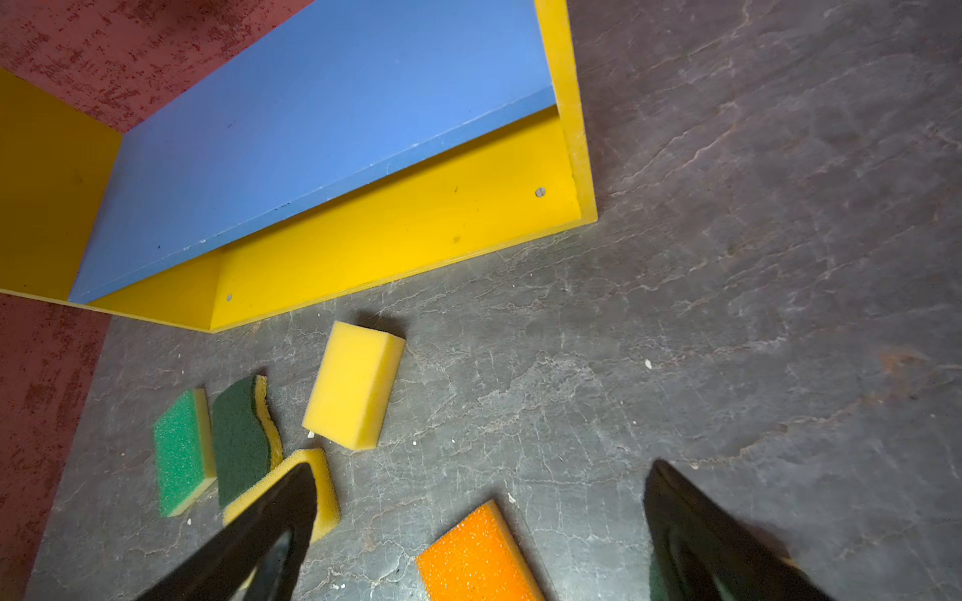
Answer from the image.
to reach the pale yellow foam sponge at (362, 353) do the jaws go right? Write 1 for yes and 0 for no. 0
how to center the jaws on the orange sponge at (472, 566)? left or right, up or down, how much
Answer in m. left by 0.002, down by 0.177
Robot, how far up or down in your own frame do you need to shift to line up with the blue board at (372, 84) in m? up by 0.105
Project the fingertip-to-orange sponge at (472, 566) vector onto the approach axis: how long is it in m? 0.070
